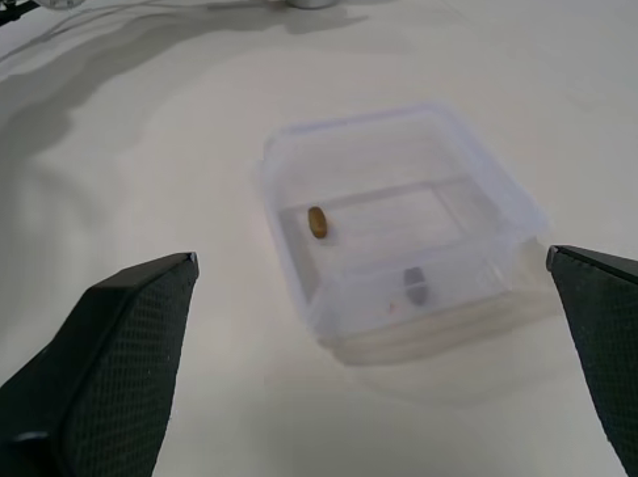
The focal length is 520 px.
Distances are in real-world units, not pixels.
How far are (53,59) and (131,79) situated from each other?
0.08 metres

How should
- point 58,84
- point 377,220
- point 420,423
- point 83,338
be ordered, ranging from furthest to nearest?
point 58,84 → point 377,220 → point 420,423 → point 83,338

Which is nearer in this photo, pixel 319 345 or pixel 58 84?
pixel 319 345

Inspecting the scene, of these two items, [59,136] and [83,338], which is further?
[59,136]

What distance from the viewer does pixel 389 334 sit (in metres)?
0.24

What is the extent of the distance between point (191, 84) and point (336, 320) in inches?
9.86

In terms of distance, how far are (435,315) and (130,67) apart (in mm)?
328

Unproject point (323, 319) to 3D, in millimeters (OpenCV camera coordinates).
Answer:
(2, 38, 248)

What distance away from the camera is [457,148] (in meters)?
0.32

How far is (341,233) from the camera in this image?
0.28 meters

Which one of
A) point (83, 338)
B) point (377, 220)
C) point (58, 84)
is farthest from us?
point (58, 84)

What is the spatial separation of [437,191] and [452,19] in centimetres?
25.9

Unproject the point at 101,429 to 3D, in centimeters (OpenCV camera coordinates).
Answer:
(-2.6, 2.3, 6.4)

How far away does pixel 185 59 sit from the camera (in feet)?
1.42

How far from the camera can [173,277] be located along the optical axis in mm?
93

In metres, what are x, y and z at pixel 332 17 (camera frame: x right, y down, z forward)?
(0.013, -0.211, 0.486)

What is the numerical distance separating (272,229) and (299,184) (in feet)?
0.14

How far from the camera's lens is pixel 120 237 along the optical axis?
0.965ft

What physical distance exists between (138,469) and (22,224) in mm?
278

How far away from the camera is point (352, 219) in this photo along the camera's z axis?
11.50 inches

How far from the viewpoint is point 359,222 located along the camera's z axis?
292mm

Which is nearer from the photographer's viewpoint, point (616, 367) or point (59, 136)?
point (616, 367)

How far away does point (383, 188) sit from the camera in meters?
0.31
